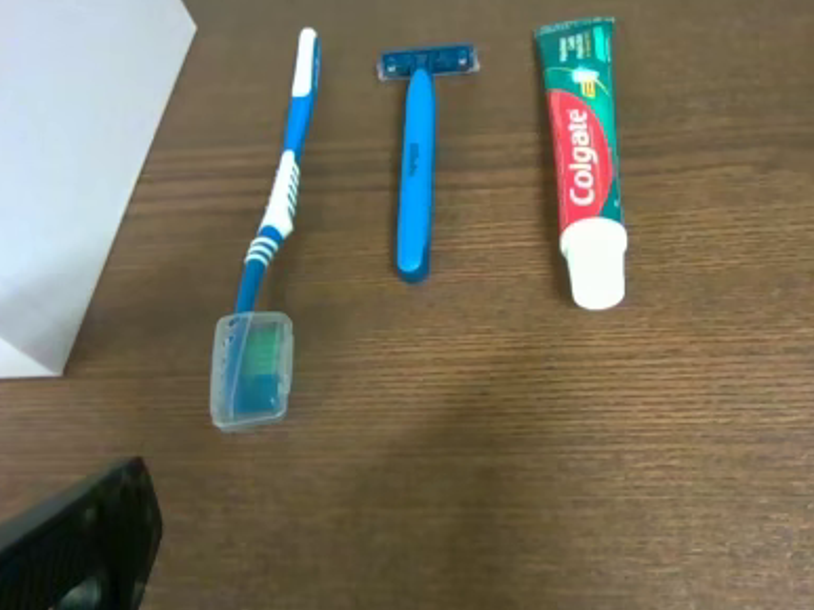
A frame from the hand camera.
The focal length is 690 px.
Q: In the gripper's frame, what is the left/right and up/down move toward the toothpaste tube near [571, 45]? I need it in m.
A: The gripper should go 0.035 m right and 0.029 m up.
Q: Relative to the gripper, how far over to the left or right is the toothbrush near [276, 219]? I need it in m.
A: Something like 0.077 m left.
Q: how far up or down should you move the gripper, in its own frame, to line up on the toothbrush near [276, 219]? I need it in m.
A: The gripper's vertical error to the toothbrush near [276, 219], expressed in its own frame, is 0.024 m down.
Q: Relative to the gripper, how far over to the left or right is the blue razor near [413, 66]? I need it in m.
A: Something like 0.033 m left.
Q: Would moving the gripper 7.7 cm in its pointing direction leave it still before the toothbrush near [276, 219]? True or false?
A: True
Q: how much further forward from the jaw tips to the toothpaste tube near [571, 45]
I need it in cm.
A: 22.0 cm in the pointing direction.
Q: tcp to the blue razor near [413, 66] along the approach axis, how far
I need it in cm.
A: Looks like 23.3 cm.
